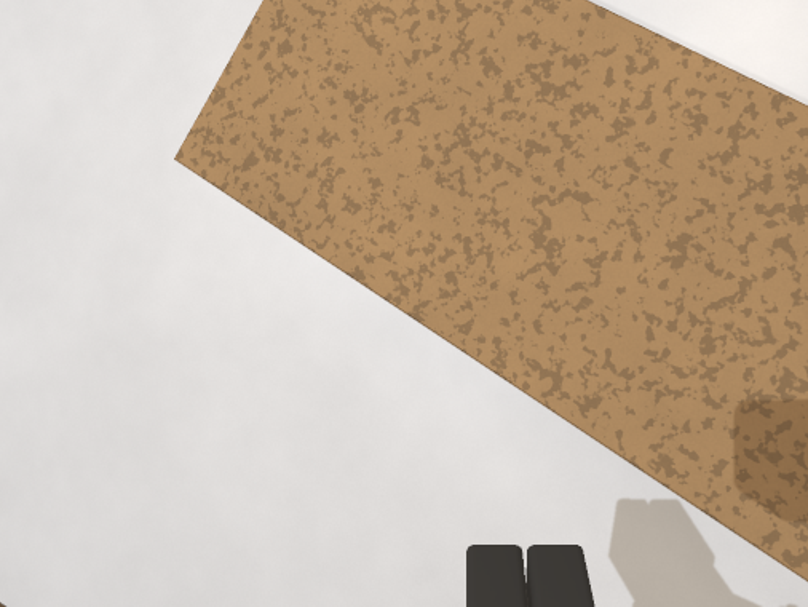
Query: 5 centimetres forward along the gripper axis — would that still leave it short of the box @ 613,222? (yes/no)
Result: Yes
Query: 20 centimetres forward along the gripper axis — would that still leave it short of the spot at pixel 537,534? (yes/no)
Result: No
Query: 30 centimetres forward along the gripper axis — would that still leave it short of the spot at pixel 176,519? (yes/no)
Result: No
Query: What's the sideways correction so the jaws line up with the box @ 613,222, in cm? No need to be exact.
Result: right 3
Query: Relative to where the hand is now, is the spot at pixel 176,519 left or right?
Result: left
Query: Is the spot at pixel 537,534 positioned to the left or right of the gripper in this frame?
Result: right
